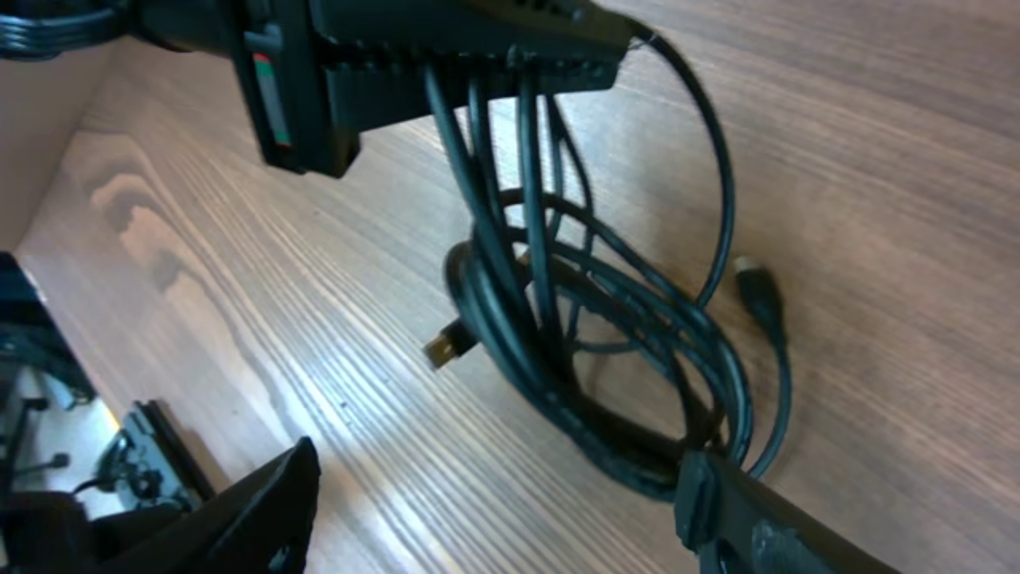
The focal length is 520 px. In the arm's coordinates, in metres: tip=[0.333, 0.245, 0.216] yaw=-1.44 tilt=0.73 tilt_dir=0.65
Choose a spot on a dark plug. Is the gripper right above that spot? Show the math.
Dark plug: at (756, 281)
Going straight down, the gripper lands at: (664, 414)
Error right in the image: about 0.053 m
Error up in the image: about 0.073 m
Image right, in the arm's axes = (cos(yaw), sin(yaw)) = (cos(-1.44), sin(-1.44)) = (0.130, -0.991)
Image up, in the arm's axes = (-sin(yaw), cos(yaw)) = (0.991, 0.130)
Move = error right * image right + error up * image up = 0.053 * (0.130, -0.991) + 0.073 * (0.991, 0.130) = (0.079, -0.043) m
Target = tip + move = (0.333, 0.245) + (0.079, -0.043) = (0.412, 0.202) m
Distance to move = sqrt(0.079^2 + (-0.043)^2) = 0.090 m
Lined up (within 0.02 m)? 0.090 >= 0.02, so no
